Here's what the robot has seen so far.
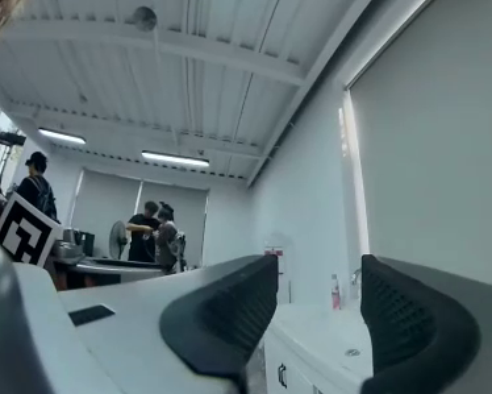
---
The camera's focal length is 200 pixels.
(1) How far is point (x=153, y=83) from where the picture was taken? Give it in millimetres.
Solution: Looks like 2496 millimeters.
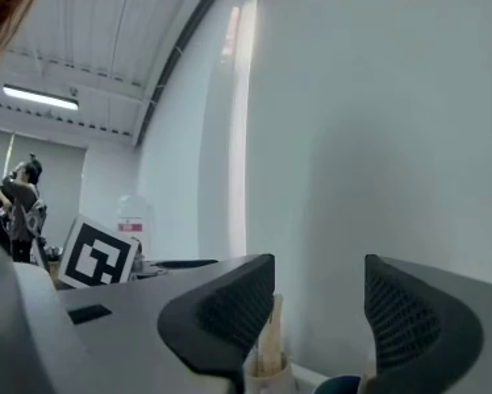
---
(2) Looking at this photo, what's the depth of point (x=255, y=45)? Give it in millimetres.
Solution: I'd estimate 856 millimeters.
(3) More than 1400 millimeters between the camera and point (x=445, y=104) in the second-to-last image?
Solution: No.
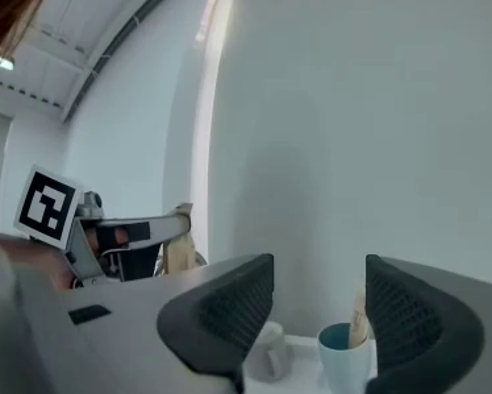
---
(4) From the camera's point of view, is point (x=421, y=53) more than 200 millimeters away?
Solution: Yes.
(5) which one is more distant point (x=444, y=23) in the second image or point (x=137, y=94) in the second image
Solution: I'd go with point (x=137, y=94) in the second image.
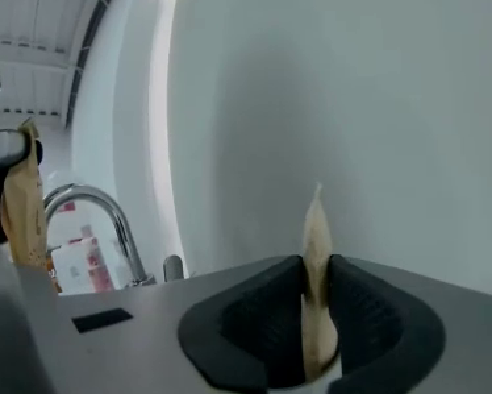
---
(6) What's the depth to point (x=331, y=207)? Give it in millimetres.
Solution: It's about 320 millimeters away.
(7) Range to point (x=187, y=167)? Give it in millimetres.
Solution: Around 597 millimeters.
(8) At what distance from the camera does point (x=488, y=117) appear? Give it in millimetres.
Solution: Around 126 millimeters.
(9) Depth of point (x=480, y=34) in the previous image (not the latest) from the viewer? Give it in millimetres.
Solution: 195 millimeters or so.
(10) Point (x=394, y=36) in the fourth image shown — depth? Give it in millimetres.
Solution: It's about 192 millimeters away.
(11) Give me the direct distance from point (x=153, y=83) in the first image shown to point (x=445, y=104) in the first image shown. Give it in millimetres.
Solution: ~3191 millimeters
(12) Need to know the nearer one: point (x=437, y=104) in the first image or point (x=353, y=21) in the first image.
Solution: Looks like point (x=437, y=104) in the first image.
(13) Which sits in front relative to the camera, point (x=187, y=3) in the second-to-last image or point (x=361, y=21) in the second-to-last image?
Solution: Going with point (x=361, y=21) in the second-to-last image.
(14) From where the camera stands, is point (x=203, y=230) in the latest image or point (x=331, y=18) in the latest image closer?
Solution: It looks like point (x=331, y=18) in the latest image is nearer.
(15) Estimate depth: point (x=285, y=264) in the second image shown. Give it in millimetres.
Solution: The depth is 594 millimeters.
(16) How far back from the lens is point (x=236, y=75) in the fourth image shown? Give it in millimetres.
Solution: Looks like 431 millimeters.
